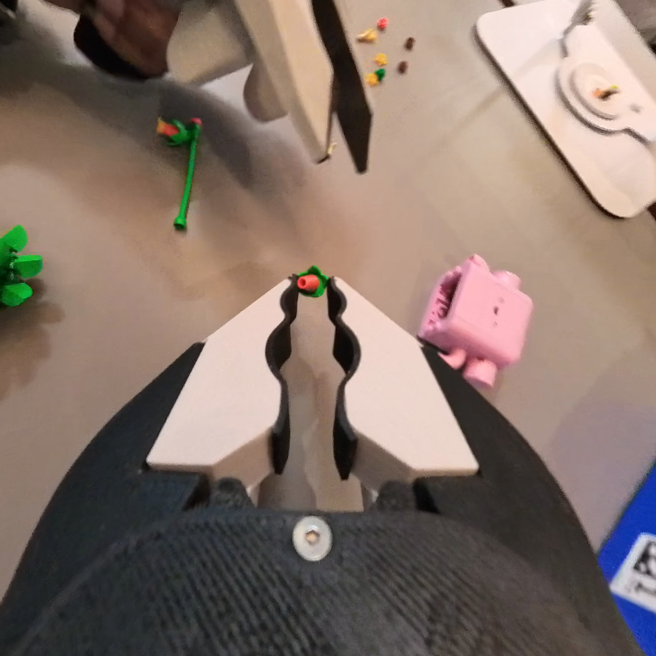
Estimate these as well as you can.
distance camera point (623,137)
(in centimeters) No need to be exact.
~31 cm

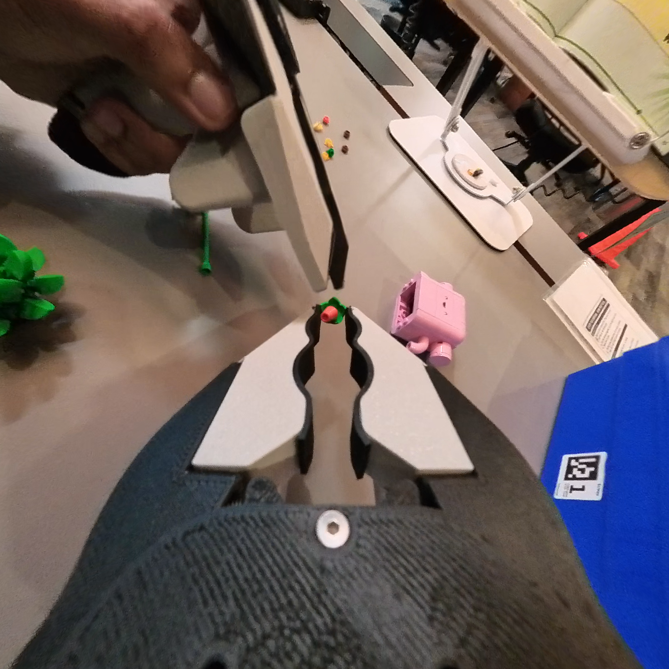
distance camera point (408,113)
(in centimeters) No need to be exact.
~41 cm

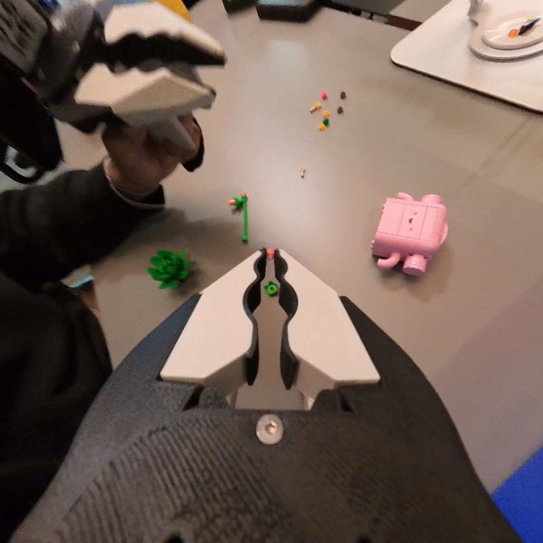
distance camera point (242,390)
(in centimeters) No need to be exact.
~21 cm

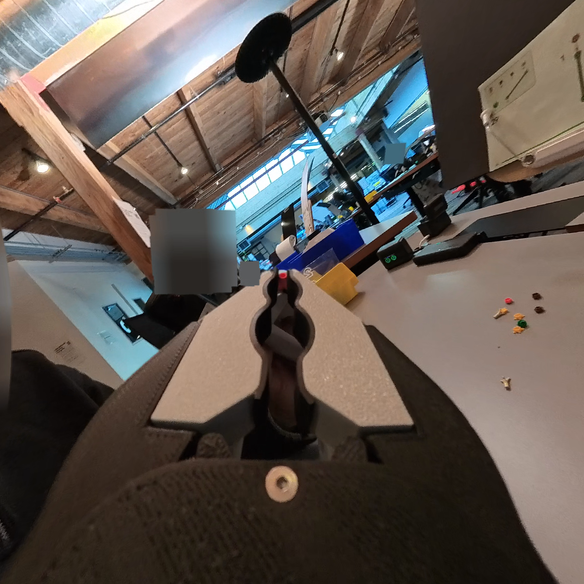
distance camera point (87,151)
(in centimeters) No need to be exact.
~340 cm

